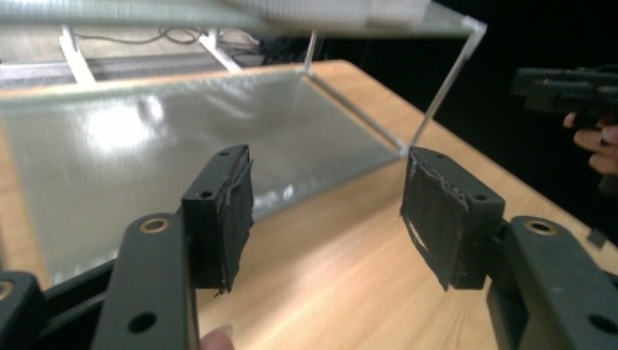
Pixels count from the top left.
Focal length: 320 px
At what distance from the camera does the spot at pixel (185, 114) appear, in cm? 41.2
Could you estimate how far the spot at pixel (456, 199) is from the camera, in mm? 80
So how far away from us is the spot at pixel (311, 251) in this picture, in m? 0.313
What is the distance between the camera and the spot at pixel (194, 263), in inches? 3.1
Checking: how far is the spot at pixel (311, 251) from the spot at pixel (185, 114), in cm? 24.5
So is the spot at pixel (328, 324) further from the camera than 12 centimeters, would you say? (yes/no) Yes.
